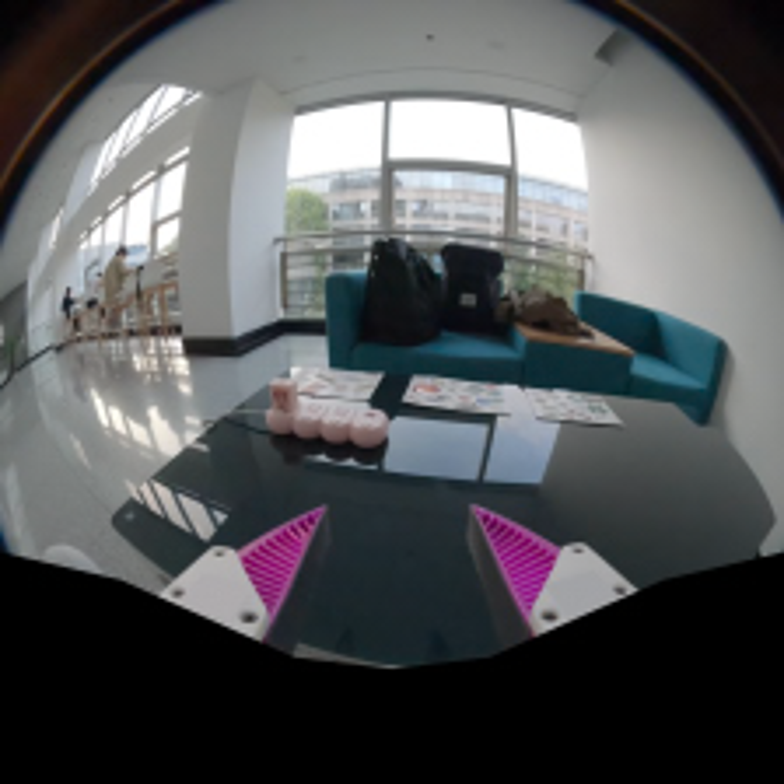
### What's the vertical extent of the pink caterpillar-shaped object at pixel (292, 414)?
6.6 cm

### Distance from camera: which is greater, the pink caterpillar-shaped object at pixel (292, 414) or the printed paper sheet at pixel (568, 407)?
The printed paper sheet

